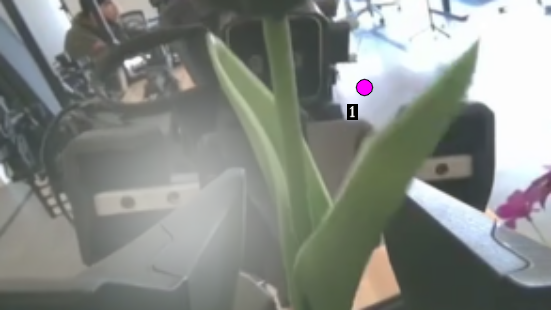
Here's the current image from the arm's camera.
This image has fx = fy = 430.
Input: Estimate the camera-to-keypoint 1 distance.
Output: ~3.40 metres.
